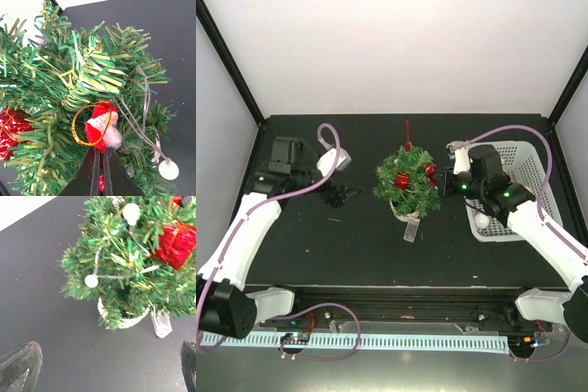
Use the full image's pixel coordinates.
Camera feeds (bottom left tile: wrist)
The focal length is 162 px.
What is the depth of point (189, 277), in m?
0.163
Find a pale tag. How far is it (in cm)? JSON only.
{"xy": [160, 326], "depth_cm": 36.6}
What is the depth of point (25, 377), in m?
0.083
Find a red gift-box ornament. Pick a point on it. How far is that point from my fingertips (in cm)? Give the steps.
Where the fingertips would meet: at (112, 350), depth ≈ 9.6 cm
Red gift-box ornament: at (178, 243), depth ≈ 14.8 cm
Ahead = object depth - fingertip depth = 14.8 - 9.6 = 5.2 cm
Right of the fingertips ≈ 6.2 cm
Down from the fingertips ≈ -8.1 cm
Distance = √(ahead² + right² + down²) = √(5.2² + 6.2² + (-8.1)²) = 11.4 cm
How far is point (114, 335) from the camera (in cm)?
34.9
